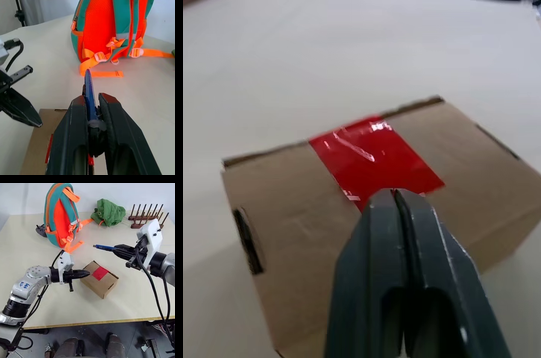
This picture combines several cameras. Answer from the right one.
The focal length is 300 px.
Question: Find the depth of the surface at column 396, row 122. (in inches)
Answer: Close to 5.9 in.

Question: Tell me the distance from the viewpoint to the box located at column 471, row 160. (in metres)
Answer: I'd say 0.132 m.

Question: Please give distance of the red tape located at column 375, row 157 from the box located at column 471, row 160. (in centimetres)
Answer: Just about 4.4 cm.

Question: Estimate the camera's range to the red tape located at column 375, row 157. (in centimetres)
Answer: I'd estimate 13.8 cm.

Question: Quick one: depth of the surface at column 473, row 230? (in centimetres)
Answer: Looks like 10.5 cm.

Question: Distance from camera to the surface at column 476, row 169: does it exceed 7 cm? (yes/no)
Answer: Yes

